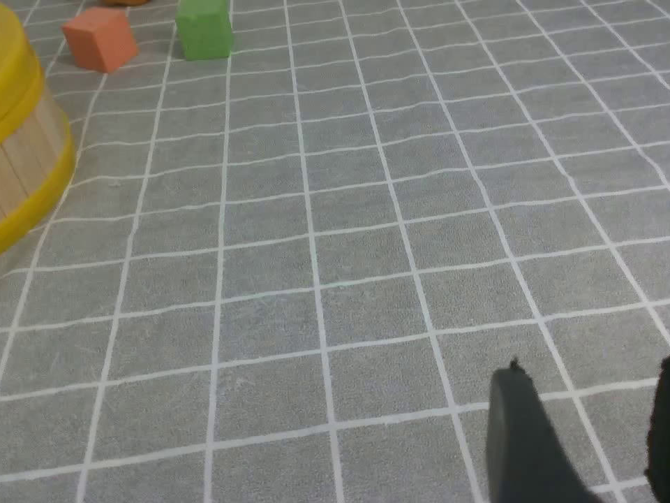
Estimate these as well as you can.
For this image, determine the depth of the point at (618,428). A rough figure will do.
24 centimetres
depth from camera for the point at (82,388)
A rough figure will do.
28 centimetres
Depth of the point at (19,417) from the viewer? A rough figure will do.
27 centimetres
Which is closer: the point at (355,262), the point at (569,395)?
The point at (569,395)
